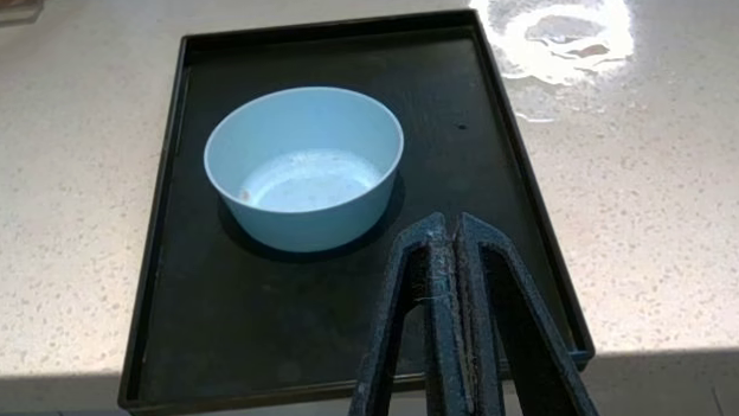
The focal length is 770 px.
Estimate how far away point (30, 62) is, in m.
0.65
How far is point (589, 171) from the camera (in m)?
0.53
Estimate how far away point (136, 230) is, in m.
0.50
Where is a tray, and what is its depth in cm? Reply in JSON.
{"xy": [255, 314], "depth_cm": 43.9}
